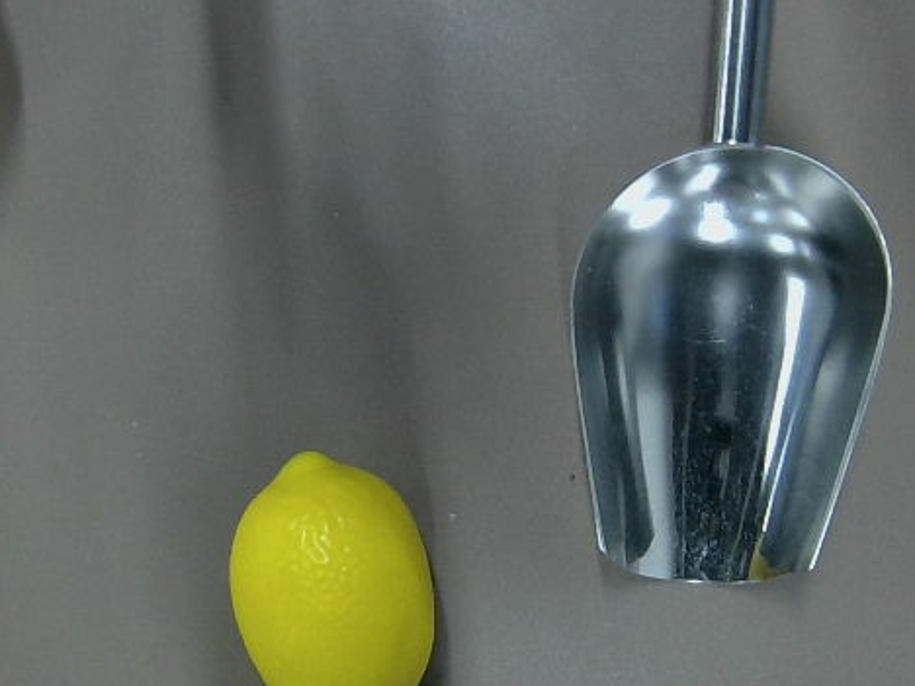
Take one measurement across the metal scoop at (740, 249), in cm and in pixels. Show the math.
True size ≈ 9.1 cm
Edges: (607, 211), (891, 292)
Apparent size = sqrt((891 - 607)^2 + (292 - 211)^2) = 295 px
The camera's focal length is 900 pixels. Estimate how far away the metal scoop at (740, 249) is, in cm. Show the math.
Depth = focal length * true size / apparent size = 900 * 9.1 / 295 = 27.8 cm
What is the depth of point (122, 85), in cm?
35.3
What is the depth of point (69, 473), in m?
0.35
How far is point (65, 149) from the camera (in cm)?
35.5
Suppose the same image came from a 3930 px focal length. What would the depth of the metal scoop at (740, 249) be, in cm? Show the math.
Depth = focal length * true size / apparent size = 3930 * 9.1 / 295 = 121.2 cm
